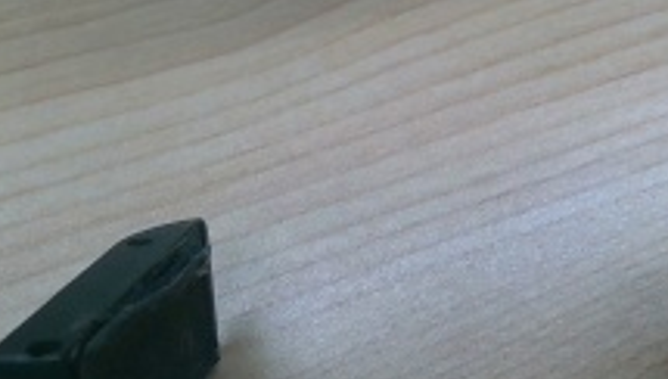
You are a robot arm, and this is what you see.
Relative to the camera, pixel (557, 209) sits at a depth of 0.113 metres.
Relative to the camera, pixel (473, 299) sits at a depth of 0.106 metres.
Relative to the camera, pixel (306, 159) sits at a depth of 0.122 metres.
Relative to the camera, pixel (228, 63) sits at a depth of 0.136 metres.
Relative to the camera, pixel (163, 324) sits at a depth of 0.077 metres.
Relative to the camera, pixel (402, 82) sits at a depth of 0.130 metres.
